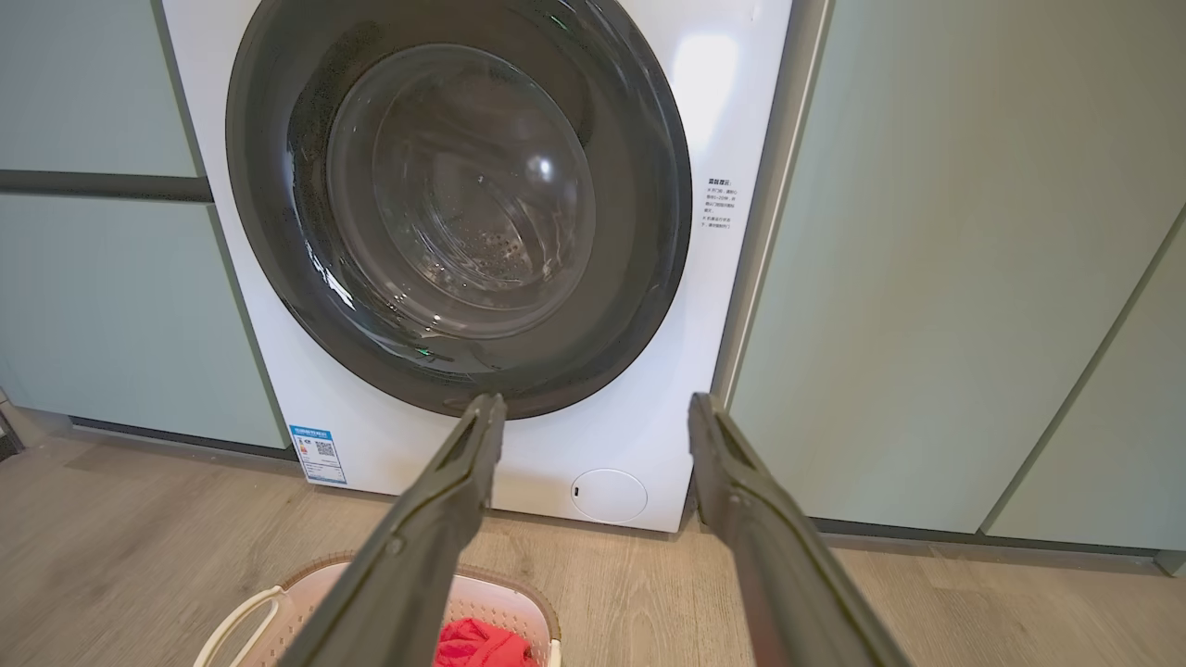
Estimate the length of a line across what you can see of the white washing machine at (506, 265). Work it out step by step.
Physical size ≈ 60.9 cm
Opposite edges: (233, 265), (737, 265)
Size in the image = 737 − 233 = 504 px
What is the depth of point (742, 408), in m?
0.598
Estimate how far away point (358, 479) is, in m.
0.721
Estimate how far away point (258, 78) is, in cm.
43.1
